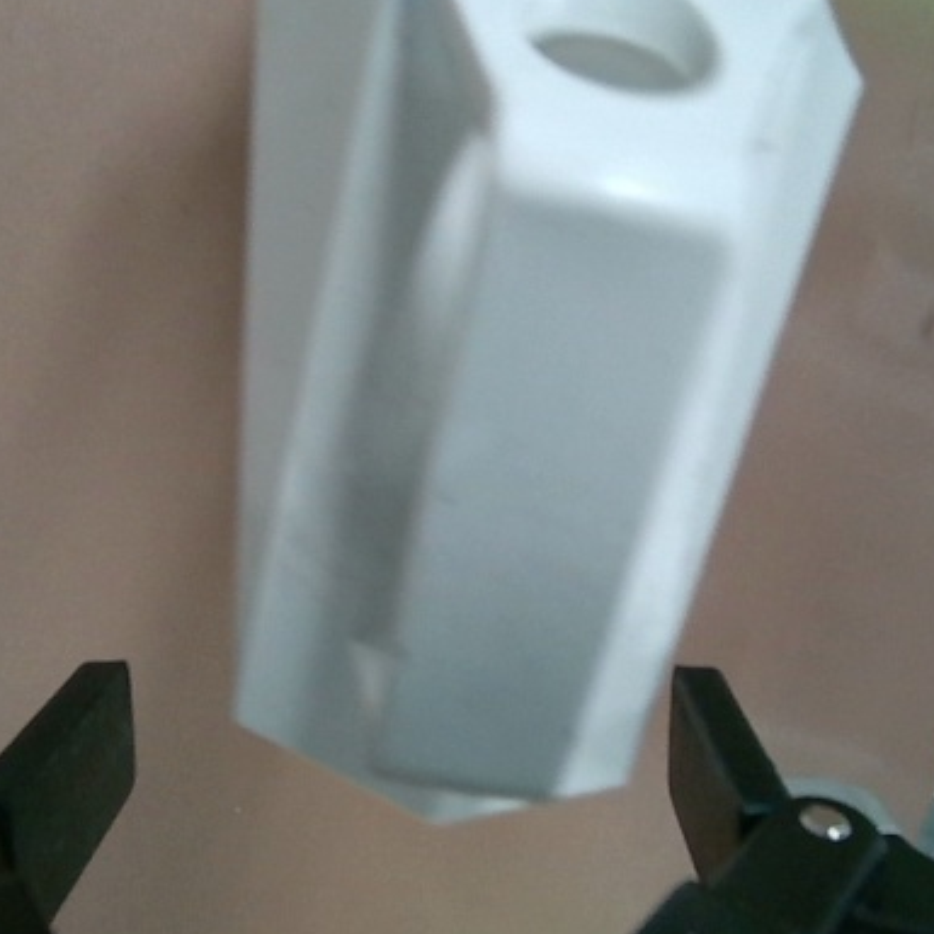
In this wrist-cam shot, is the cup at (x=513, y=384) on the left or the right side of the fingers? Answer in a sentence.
Measured against the claw, the cup at (x=513, y=384) lies right.

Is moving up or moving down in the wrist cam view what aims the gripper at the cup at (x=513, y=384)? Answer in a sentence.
To face the cup at (x=513, y=384) head-on, the arm should shift in its camera frame up.

